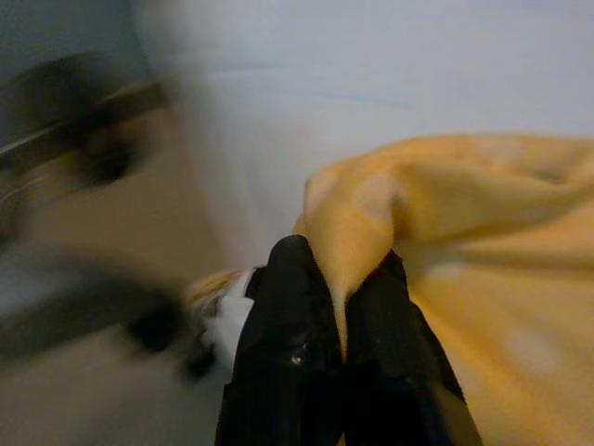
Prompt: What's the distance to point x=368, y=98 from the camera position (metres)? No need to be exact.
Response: 0.21

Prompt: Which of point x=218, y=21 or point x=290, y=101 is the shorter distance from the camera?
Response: point x=290, y=101

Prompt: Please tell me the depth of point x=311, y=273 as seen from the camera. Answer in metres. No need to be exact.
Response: 0.07

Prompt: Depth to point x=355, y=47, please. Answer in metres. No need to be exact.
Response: 0.22

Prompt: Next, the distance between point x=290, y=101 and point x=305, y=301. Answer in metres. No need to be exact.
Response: 0.19

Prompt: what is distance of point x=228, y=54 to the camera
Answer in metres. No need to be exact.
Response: 0.27

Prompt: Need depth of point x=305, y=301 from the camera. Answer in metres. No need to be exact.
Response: 0.06

